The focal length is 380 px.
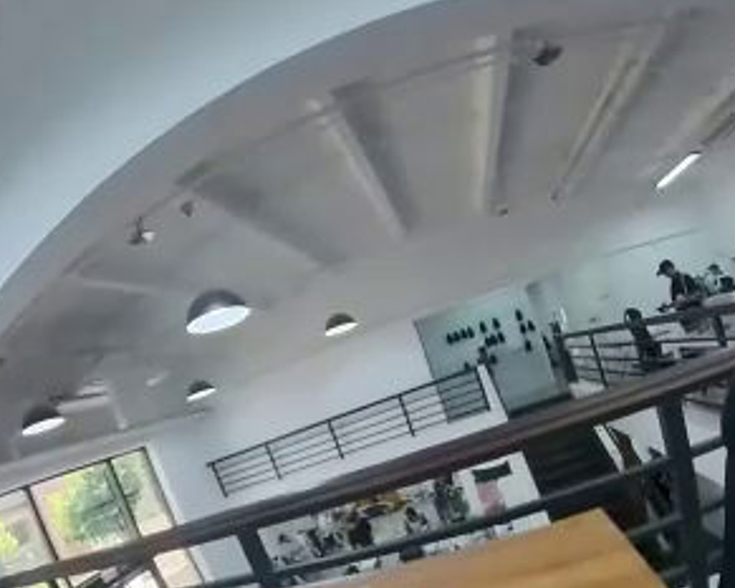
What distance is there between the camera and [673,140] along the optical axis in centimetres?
458.4

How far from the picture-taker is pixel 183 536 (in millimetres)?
1037

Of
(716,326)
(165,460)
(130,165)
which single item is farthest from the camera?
(165,460)

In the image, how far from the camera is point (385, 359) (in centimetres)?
663.9

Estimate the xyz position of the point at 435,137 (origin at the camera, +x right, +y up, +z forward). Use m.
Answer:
(0.736, 1.828, 4.485)

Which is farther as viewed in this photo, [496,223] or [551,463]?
[496,223]

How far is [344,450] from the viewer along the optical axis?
6441mm

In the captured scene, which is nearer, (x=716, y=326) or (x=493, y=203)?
(x=716, y=326)

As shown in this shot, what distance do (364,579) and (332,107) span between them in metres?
3.693

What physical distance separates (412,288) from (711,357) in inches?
224.97

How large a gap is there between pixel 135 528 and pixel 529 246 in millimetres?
8269

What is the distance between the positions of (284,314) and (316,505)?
5985 mm

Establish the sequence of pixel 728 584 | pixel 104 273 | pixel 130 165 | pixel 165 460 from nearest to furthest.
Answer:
pixel 728 584, pixel 130 165, pixel 104 273, pixel 165 460

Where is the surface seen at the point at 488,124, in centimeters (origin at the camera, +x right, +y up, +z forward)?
(126.6, 192.5, 419.3)

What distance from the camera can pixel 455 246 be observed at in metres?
6.426

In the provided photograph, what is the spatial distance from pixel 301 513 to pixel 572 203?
6.704m

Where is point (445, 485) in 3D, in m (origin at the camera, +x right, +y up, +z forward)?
(1.303, -3.241, 5.842)

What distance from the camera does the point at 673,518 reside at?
0.675m

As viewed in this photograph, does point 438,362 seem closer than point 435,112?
No

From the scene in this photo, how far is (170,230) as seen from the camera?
4141 mm

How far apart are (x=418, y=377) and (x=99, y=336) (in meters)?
5.027

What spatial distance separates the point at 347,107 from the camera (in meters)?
3.650

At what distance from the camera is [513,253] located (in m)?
6.199
